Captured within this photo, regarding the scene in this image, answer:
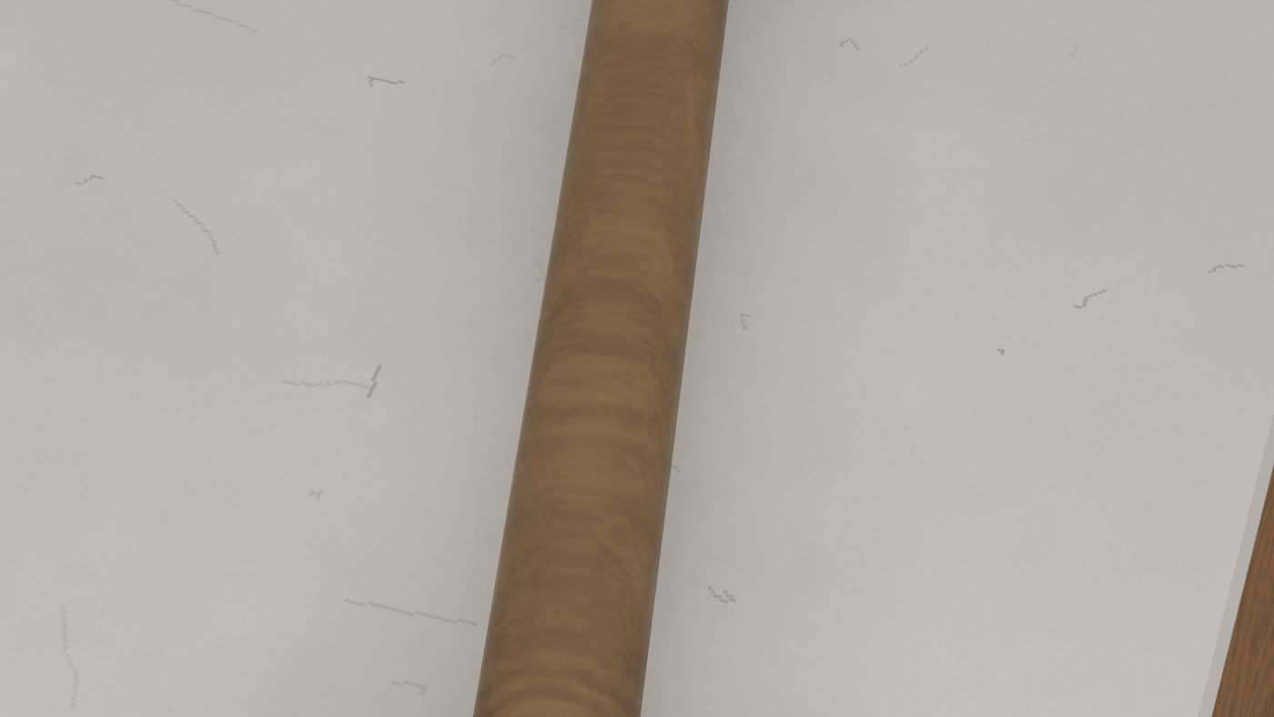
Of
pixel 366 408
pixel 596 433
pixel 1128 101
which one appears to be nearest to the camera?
pixel 596 433

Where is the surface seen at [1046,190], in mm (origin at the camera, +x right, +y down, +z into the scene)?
(74, -30, 576)

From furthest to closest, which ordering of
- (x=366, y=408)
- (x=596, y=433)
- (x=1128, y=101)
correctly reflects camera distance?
(x=1128, y=101), (x=366, y=408), (x=596, y=433)

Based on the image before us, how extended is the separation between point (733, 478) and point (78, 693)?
0.112 m

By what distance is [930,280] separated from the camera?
22.09 inches

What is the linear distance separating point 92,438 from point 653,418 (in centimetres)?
9.7

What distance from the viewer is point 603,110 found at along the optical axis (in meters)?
0.555

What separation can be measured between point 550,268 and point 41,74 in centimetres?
11.8

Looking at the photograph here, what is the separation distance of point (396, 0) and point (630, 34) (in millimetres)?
63

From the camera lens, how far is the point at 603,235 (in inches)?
20.96

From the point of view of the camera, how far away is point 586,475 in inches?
19.59

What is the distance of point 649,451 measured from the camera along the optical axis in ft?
1.662

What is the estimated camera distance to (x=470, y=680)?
0.502m

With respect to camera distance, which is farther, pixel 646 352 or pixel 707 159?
pixel 707 159

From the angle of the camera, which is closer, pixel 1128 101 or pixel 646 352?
pixel 646 352

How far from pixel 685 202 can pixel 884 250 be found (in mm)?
42

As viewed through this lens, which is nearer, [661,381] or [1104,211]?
[661,381]

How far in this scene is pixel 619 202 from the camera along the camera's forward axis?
21.16 inches

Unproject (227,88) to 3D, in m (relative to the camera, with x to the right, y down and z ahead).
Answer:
(-0.076, -0.050, 0.593)

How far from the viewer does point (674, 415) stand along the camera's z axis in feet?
1.706

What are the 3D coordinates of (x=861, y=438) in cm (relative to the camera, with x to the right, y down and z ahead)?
(3.8, 1.3, 53.7)

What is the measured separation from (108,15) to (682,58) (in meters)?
0.116

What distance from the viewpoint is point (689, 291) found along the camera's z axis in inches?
21.17
